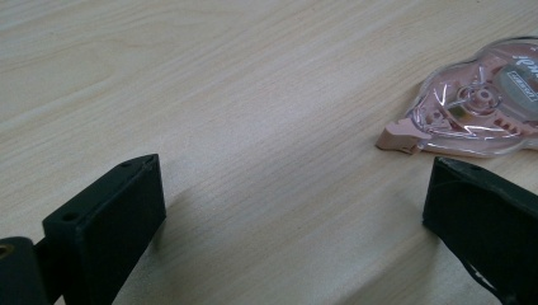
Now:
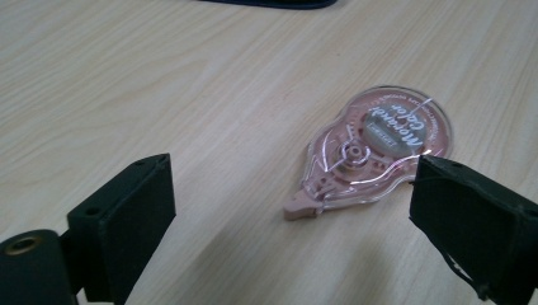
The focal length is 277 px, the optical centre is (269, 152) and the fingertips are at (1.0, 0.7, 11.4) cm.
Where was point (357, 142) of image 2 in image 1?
[487, 88]
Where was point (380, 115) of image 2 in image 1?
[526, 65]
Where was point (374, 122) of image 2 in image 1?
[517, 72]
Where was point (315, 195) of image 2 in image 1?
[423, 126]
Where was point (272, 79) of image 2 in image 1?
[392, 10]
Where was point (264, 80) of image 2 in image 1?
[383, 9]
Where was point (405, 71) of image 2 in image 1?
out of view
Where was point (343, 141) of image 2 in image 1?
[466, 85]
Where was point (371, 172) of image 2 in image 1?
[493, 125]
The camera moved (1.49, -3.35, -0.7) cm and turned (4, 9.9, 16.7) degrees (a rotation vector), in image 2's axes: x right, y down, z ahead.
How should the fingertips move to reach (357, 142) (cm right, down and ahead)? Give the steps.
In image 1: (487, 88)
Lens distortion: small
Without the rotation = (487, 88) rotated by (-4, -9.9, -16.7) degrees = (395, 67)
Disparity in y = 67 - 142 = -75 px
Pixels from centre = 67 - 152 = -85 px
Depth = (focal length · move down - pixels from centre · move ahead) / disparity = (277 · (-3.35) - (-85) · (-0.7)) / (-75) = (-927.95 - 59.5) / (-75) = -987.45 / (-75) = 13.2 cm
Right of the camera = (x - centre x) · depth / focal length = (357 - 269) · 13.2 / 277 = 4.2 cm
Down from the camera = (y - centre y) · depth / focal length = (142 - 152) · 13.2 / 277 = -0.5 cm
From the fingertips = (right, down, depth) - fingertips = (4.2, -0.5, 13.2) - (1.0, 0.7, 11.4) = (3.2, -1.2, 1.8) cm
Is that point where the fingertips would close? no
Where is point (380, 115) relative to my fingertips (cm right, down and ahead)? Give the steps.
In image 1: (526, 65)
Lens distortion: small
Without the rotation = (526, 65) rotated by (-4, -9.9, -16.7) degrees = (418, 41)
Disparity in y = 41 - 115 = -74 px
Pixels from centre = 41 - 152 = -111 px
Depth = (focal length · move down - pixels from centre · move ahead) / disparity = (277 · (-3.35) - (-111) · (-0.7)) / (-74) = (-927.95 - 77.7) / (-74) = -1005.65 / (-74) = 13.6 cm
Right of the camera = (x - centre x) · depth / focal length = (380 - 269) · 13.6 / 277 = 5.4 cm
Down from the camera = (y - centre y) · depth / focal length = (115 - 152) · 13.6 / 277 = -1.8 cm
From the fingertips = (right, down, depth) - fingertips = (5.4, -1.8, 13.6) - (1.0, 0.7, 11.4) = (4.4, -2.5, 2.2) cm
Is that point where the fingertips would close? no
